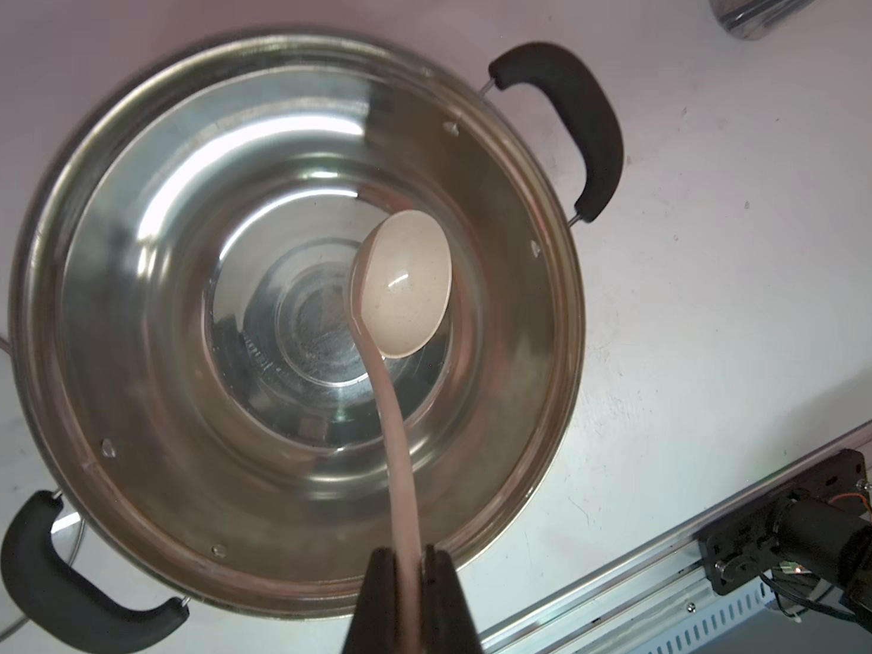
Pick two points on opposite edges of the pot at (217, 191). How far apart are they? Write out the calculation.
Real span ≈ 27.0 cm
Edge pixels: (12, 335), (582, 355)
Span in the image = √((582 - 12)² + (355 - 335)²) = 570 px
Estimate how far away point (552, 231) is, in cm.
20.8
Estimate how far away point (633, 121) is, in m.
0.328
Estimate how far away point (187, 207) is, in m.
0.220
